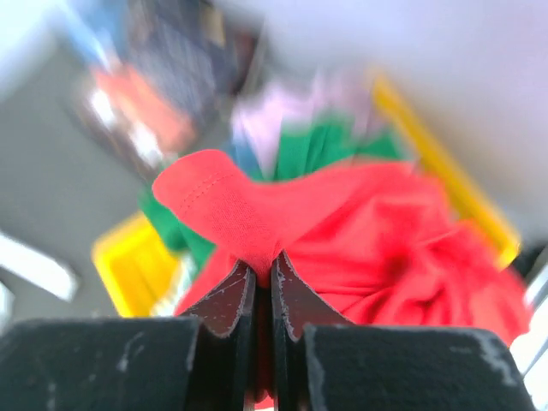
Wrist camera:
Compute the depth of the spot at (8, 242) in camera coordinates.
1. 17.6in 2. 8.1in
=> 1
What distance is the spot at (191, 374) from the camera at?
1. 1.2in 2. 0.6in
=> 1
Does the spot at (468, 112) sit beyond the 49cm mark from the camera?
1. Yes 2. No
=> 2
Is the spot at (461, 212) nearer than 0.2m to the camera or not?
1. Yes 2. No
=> 2
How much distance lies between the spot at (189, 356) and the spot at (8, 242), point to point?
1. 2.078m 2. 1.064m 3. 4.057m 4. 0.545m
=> 4
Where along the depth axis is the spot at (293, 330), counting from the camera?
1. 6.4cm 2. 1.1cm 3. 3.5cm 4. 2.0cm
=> 1
